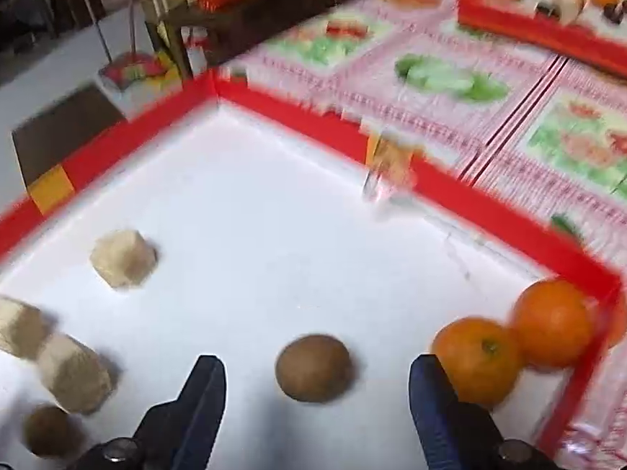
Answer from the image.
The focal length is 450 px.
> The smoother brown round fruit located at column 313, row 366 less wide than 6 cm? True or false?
true
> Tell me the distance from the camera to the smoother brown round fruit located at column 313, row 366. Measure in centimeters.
approximately 13.4 cm
